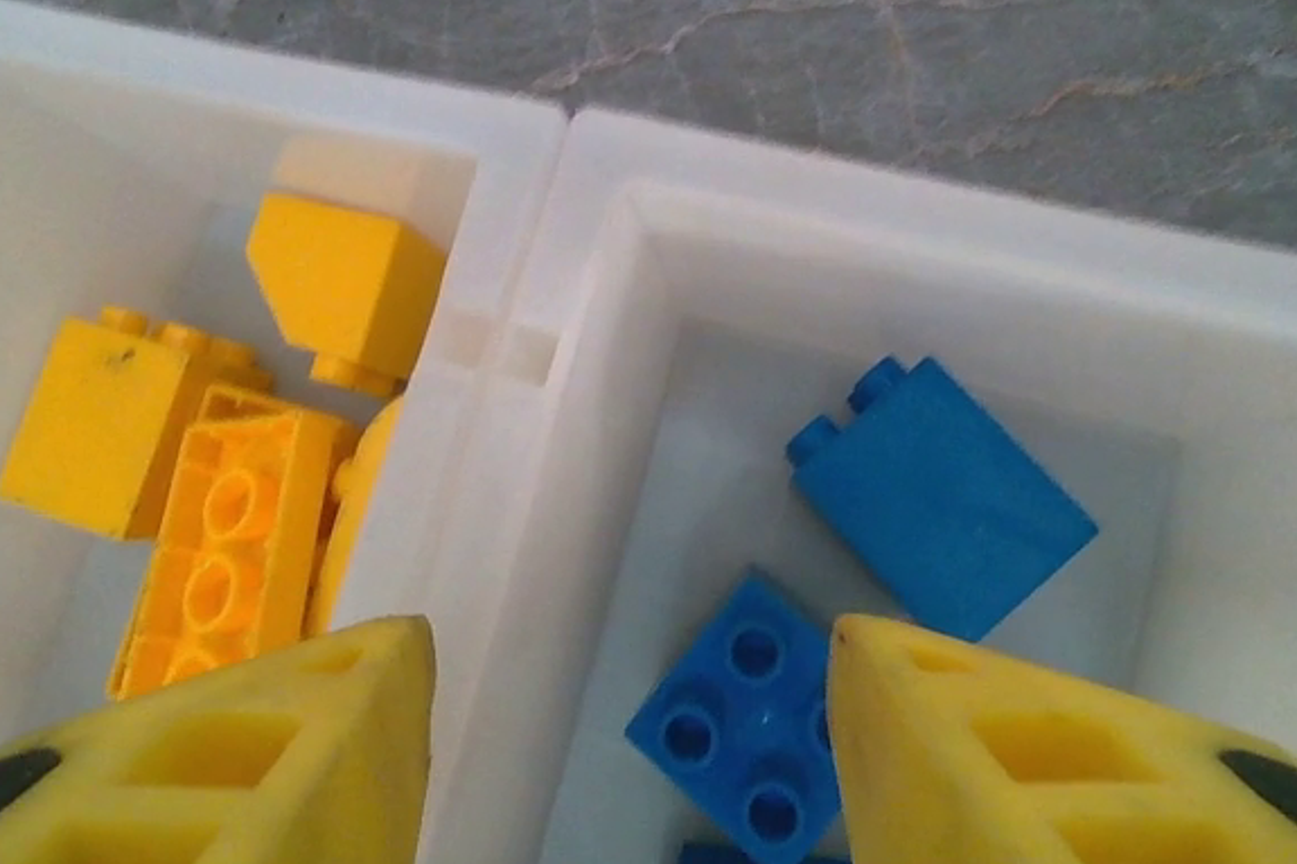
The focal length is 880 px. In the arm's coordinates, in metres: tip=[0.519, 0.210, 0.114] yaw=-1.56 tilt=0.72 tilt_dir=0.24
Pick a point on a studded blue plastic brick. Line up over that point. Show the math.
Studded blue plastic brick: pixel (734, 727)
Spot straight below the gripper: (693, 620)
Error right in the image: about 0.006 m
Error up in the image: about -0.016 m
Image right, in the arm's axes = (cos(yaw), sin(yaw)) = (cos(-1.56), sin(-1.56)) = (0.011, -1.000)
Image up, in the arm's axes = (-sin(yaw), cos(yaw)) = (1.000, 0.011)
Move = error right * image right + error up * image up = 0.006 * (0.011, -1.000) + (-0.016) * (1.000, 0.011) = (-0.016, -0.006) m
New position = tip + move = (0.519, 0.210) + (-0.016, -0.006) = (0.503, 0.204) m
Distance to move = sqrt((-0.016)^2 + (-0.006)^2) = 0.017 m
Lined up before moving (within 0.02 m)? 0.017 < 0.02, so yes
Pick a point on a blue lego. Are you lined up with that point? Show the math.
Blue lego: pixel (928, 490)
Spot straight below the gripper: (693, 620)
Error right in the image: about 0.038 m
Error up in the image: about 0.021 m
Image right, in the arm's axes = (cos(yaw), sin(yaw)) = (cos(-1.56), sin(-1.56)) = (0.011, -1.000)
Image up, in the arm's axes = (-sin(yaw), cos(yaw)) = (1.000, 0.011)
Move = error right * image right + error up * image up = 0.038 * (0.011, -1.000) + 0.021 * (1.000, 0.011) = (0.021, -0.038) m
New position = tip + move = (0.519, 0.210) + (0.021, -0.038) = (0.540, 0.172) m
Distance to move = sqrt(0.021^2 + (-0.038)^2) = 0.043 m
Lined up (within 0.02 m)? 0.043 >= 0.02, so no
